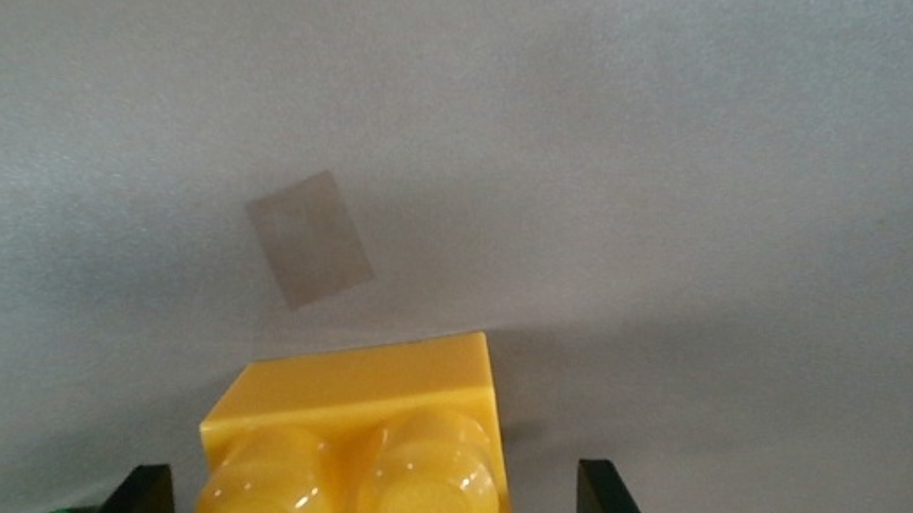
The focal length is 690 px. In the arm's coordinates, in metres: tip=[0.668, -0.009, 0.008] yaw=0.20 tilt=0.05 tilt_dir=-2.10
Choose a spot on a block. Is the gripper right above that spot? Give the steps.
Block: pixel (355, 466)
Spot straight below the gripper: (378, 475)
Gap right in the picture ~ -0.001 m
Gap up in the picture ~ 0.015 m
Picture right, in the arm's axes = (cos(yaw), sin(yaw)) = (cos(0.20), sin(0.20)) = (0.980, 0.199)
Picture up, in the arm's axes = (-sin(yaw), cos(yaw)) = (-0.199, 0.980)
Move = gap right * picture right + gap up * picture up = -0.001 * (0.980, 0.199) + 0.015 * (-0.199, 0.980) = (-0.004, 0.015) m
New position = tip + move = (0.668, -0.009) + (-0.004, 0.015) = (0.664, 0.006) m
Length of the move = sqrt((-0.004)**2 + 0.015**2) = 0.016 m
Lined up (within 0.02 m)? 0.016 < 0.02, so yes
